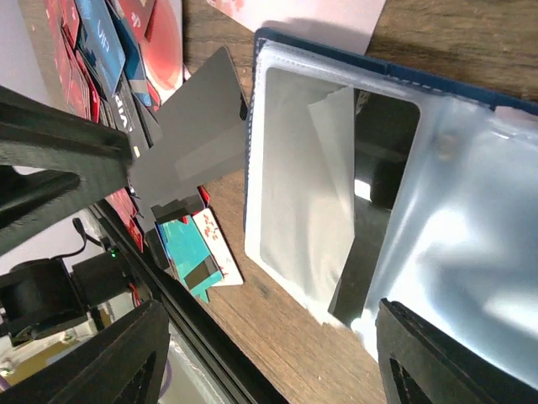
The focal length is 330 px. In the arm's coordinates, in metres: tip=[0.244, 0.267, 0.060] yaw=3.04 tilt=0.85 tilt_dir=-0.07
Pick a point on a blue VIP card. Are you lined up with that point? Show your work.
Blue VIP card: at (102, 42)
Where the gripper would land if lowered vertically: (344, 271)
Gap right in the image ≈ -0.228 m
Gap up in the image ≈ 0.072 m
Image right, in the arm's axes = (cos(yaw), sin(yaw)) = (cos(3.04), sin(3.04)) = (-0.995, 0.101)
Image up, in the arm's axes = (-sin(yaw), cos(yaw)) = (-0.101, -0.995)
Move = gap right * image right + gap up * image up = -0.228 * (-0.995, 0.101) + 0.072 * (-0.101, -0.995) = (0.220, -0.095) m
Target = tip + move = (0.244, 0.267) + (0.220, -0.095) = (0.464, 0.172) m
Distance to move = sqrt(0.220^2 + (-0.095)^2) = 0.240 m
Lined up (within 0.02 m)? 0.240 >= 0.02, so no
